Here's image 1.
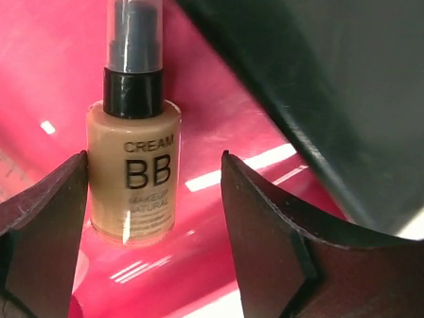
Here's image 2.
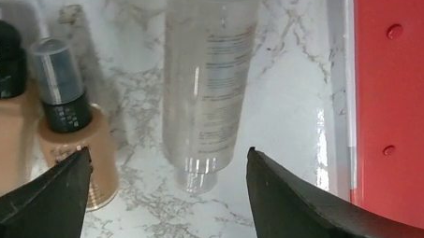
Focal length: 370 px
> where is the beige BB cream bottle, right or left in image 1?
left
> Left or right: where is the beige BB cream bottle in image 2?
left
